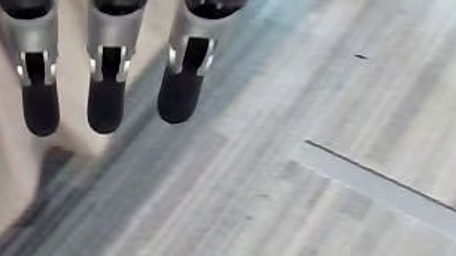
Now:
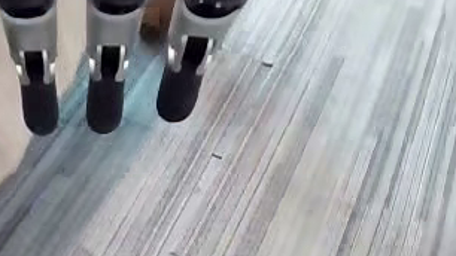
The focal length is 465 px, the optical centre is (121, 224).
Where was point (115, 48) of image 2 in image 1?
on the gripper
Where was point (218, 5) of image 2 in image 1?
on the gripper
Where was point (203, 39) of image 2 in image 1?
on the gripper
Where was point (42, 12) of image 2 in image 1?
on the gripper
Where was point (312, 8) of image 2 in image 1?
on the gripper
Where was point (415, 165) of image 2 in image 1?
on the gripper
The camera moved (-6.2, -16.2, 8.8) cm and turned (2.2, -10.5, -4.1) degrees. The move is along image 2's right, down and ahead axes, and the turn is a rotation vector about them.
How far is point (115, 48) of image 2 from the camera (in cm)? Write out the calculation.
In image 1: it moves with the camera, so can't triangulate
Estimated depth ≈ 16.3 cm
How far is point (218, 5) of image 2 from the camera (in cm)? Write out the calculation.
In image 1: it moves with the camera, so can't triangulate
Estimated depth ≈ 15.0 cm
